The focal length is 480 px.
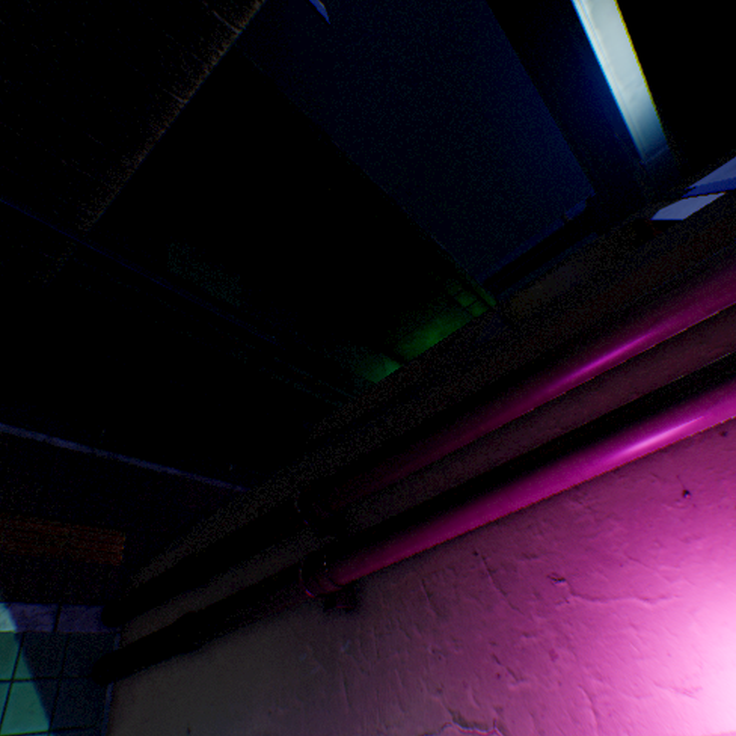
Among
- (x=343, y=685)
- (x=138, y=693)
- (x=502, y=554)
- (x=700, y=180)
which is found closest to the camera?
(x=502, y=554)

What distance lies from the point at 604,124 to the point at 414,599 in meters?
31.9

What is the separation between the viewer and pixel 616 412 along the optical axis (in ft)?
6.14

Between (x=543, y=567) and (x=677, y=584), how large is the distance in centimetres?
53

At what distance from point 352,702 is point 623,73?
687 inches

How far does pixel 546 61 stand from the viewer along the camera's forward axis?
24.2 metres

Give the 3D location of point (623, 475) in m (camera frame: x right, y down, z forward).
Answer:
(1.13, 0.48, 2.09)

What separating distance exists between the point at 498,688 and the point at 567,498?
885 millimetres

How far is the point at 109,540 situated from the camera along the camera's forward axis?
15.5ft

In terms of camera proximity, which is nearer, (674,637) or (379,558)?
(674,637)

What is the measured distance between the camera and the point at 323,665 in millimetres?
2780

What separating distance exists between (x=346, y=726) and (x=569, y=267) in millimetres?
4635

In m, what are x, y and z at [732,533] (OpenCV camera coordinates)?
(1.36, 0.62, 1.77)

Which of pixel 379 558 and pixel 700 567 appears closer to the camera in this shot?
pixel 700 567

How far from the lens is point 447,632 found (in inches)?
92.9

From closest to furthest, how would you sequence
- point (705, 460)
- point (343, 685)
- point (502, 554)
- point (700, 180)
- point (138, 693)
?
1. point (705, 460)
2. point (502, 554)
3. point (343, 685)
4. point (138, 693)
5. point (700, 180)

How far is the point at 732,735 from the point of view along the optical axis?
1764 mm

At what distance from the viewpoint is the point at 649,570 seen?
1898mm

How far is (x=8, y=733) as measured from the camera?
3.54 meters

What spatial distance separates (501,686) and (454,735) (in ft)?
1.05

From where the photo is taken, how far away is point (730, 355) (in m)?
1.69

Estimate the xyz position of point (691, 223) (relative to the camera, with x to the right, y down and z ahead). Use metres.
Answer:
(1.79, -0.79, 2.62)

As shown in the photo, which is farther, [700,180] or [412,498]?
[700,180]
